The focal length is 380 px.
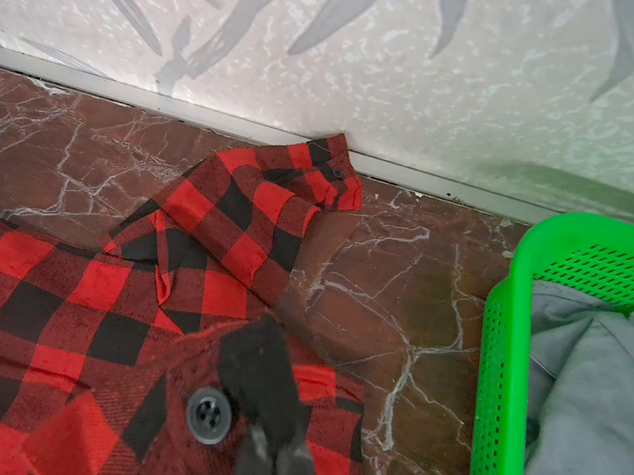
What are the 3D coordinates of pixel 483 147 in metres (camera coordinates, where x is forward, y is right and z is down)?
(0.393, 0.160, -0.084)

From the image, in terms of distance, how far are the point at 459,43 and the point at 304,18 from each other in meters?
0.118

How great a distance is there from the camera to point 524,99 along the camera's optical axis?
32.7cm

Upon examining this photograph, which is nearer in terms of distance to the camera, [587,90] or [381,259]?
[587,90]

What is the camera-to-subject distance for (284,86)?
363mm

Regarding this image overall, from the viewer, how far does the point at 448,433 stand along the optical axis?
354 mm

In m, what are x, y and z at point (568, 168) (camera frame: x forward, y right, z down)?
(0.398, 0.239, -0.064)

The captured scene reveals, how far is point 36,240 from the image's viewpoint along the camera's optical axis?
31.5 cm

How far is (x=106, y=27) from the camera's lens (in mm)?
331

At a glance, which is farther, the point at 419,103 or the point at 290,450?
the point at 419,103

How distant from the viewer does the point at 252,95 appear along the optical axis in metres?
0.382

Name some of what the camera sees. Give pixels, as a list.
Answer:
- grey button [209,414]

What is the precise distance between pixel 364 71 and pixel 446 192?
0.538ft

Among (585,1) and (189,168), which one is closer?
(585,1)

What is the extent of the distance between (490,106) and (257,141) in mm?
221

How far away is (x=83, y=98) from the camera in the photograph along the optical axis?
0.363 metres

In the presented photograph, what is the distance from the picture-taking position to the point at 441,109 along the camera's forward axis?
354mm

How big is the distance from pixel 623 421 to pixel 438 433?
136 mm
